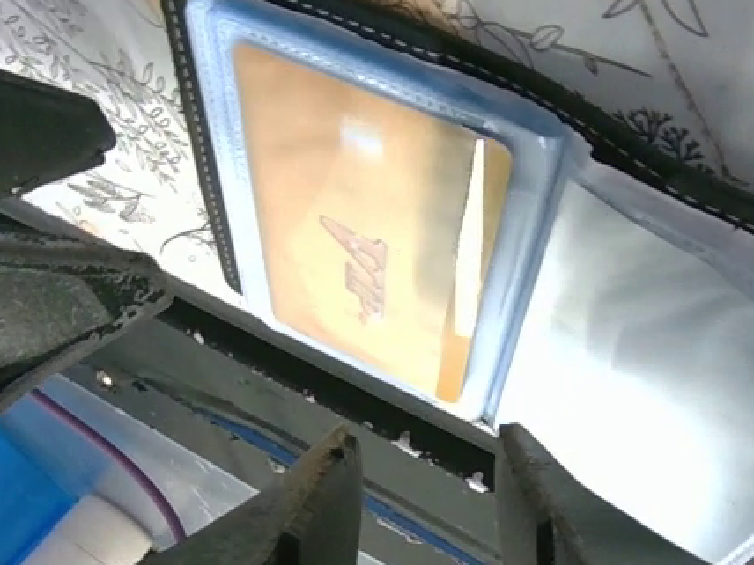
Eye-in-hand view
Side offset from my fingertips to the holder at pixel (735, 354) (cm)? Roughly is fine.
right by 5
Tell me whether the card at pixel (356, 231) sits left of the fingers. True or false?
true
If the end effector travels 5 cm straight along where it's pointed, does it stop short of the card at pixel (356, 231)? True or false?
false
